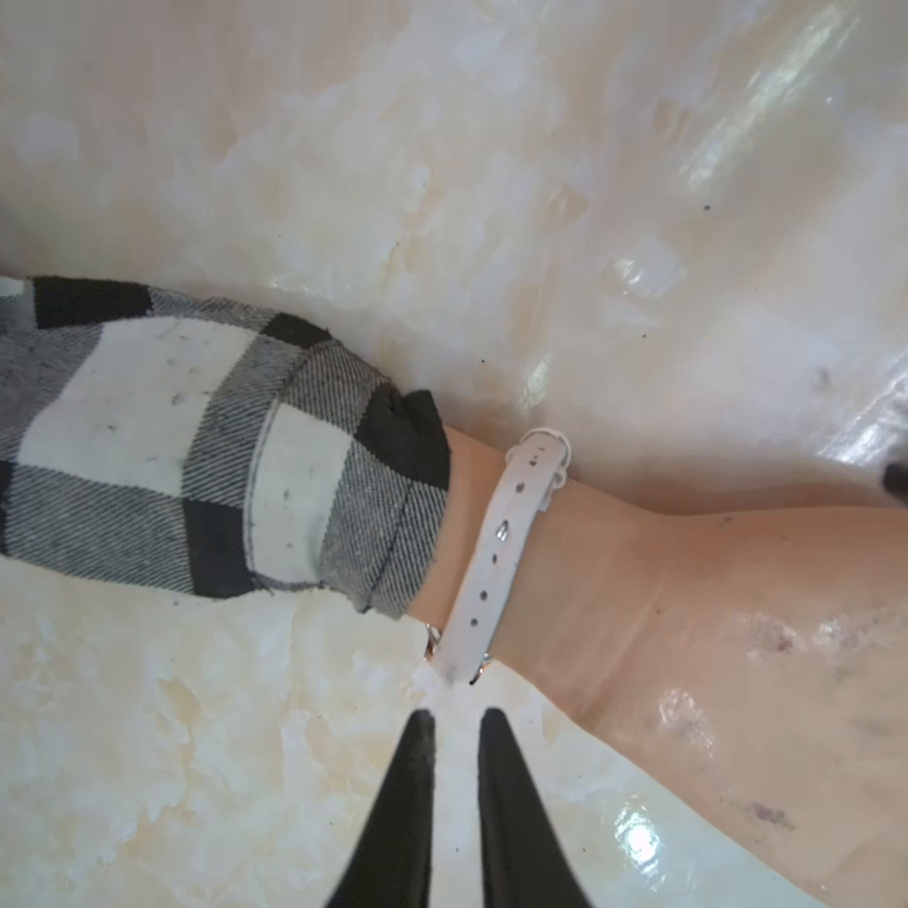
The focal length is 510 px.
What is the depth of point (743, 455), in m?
0.134
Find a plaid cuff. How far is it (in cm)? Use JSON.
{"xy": [129, 433], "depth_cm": 11.7}
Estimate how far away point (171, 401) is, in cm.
12.0
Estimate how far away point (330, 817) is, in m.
0.196
